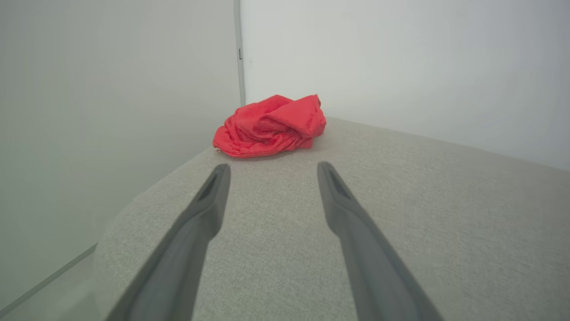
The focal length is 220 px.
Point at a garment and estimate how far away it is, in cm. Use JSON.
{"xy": [271, 125], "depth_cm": 35.4}
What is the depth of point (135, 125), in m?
0.545
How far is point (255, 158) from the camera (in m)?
0.373
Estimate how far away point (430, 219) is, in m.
0.256
